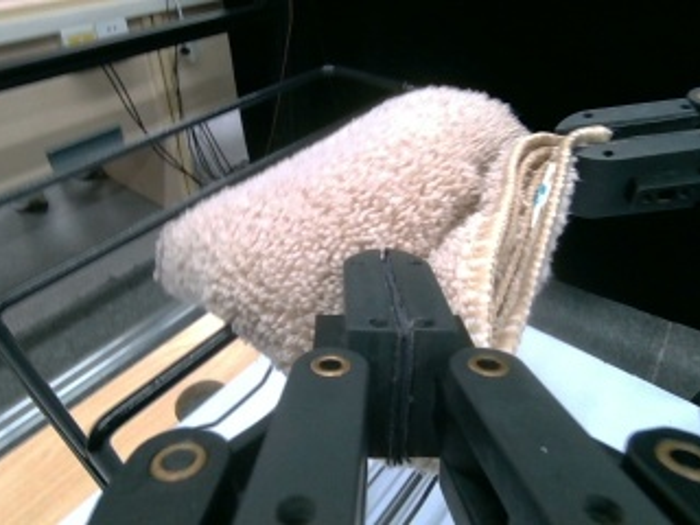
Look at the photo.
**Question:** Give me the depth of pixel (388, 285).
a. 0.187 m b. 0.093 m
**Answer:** b

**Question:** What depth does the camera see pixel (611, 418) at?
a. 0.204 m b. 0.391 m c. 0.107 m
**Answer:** b

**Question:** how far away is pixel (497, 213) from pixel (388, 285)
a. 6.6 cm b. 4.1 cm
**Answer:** b

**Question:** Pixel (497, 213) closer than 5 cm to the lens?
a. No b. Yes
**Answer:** a

